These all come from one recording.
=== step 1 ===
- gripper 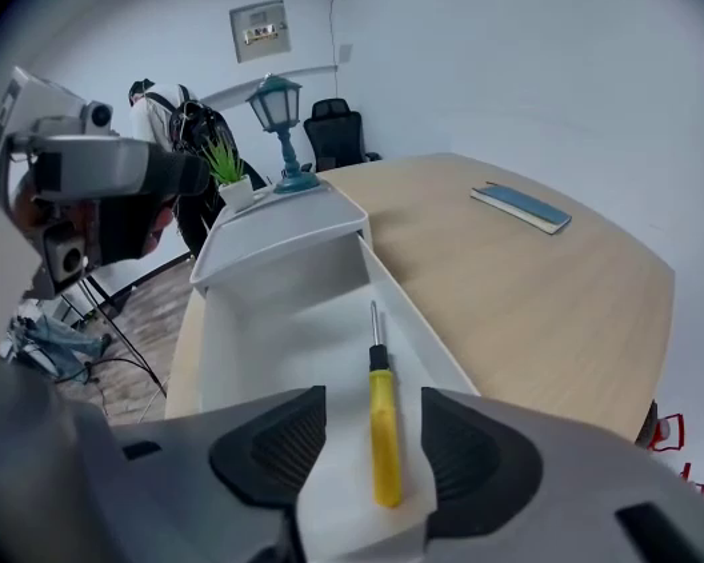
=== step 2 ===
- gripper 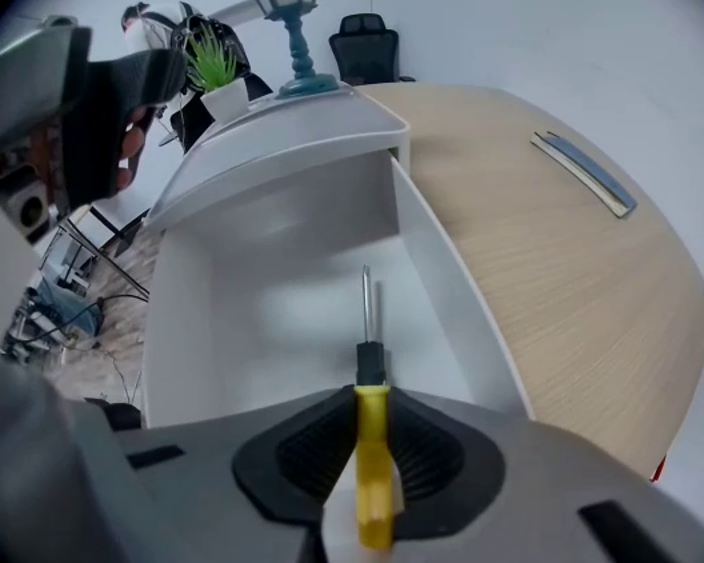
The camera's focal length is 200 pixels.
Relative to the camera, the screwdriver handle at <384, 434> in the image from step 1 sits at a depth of 11.3 cm.
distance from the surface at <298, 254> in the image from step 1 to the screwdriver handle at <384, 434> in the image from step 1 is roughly 17.2 cm
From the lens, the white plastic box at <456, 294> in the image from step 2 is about 8.6 cm away.
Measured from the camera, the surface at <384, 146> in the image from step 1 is 143.7 cm away.
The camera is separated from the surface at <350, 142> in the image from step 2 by 10.5 cm.
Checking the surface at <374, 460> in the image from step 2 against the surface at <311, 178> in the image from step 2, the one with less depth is the surface at <374, 460> in the image from step 2.
